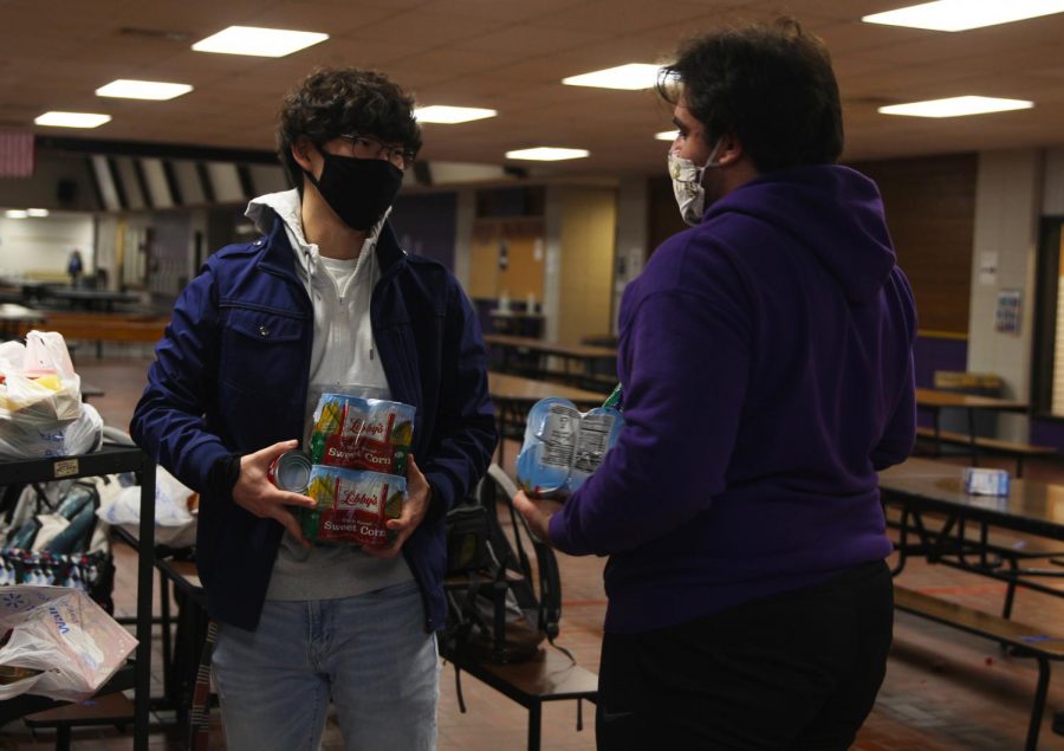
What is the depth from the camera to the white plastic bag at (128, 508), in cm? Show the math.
Opposite edges: (99, 509), (197, 509)
Actual size parallel to the image plane ≈ 27.7 cm
Size in the image = 197 - 99 = 98 px
Focal length ≈ 1320 px
Depth = focal length * actual size / size in the image = 1320 * 27.7 / 98 = 373.1 cm
